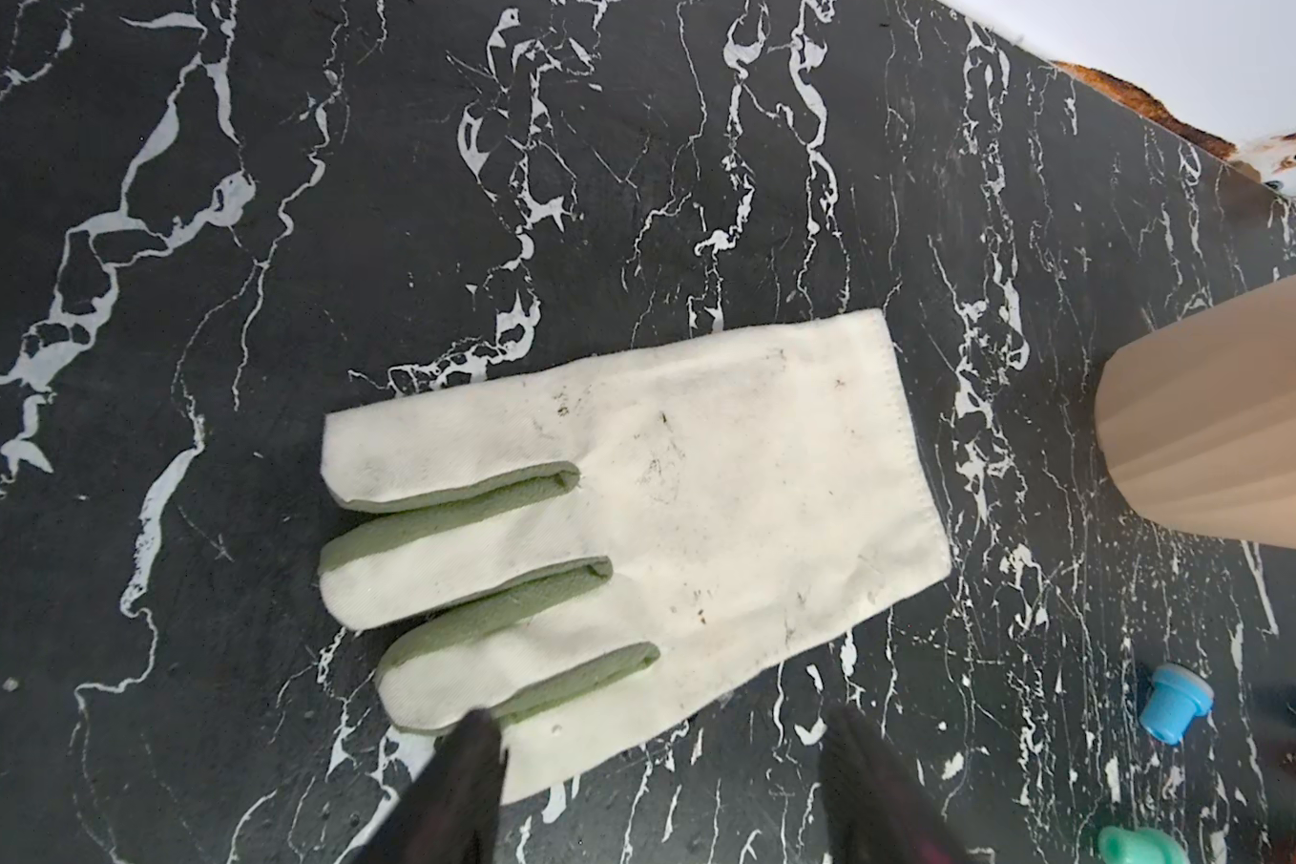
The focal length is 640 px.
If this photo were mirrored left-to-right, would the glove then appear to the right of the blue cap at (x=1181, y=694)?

Yes

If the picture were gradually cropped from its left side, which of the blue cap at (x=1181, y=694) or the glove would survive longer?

The blue cap

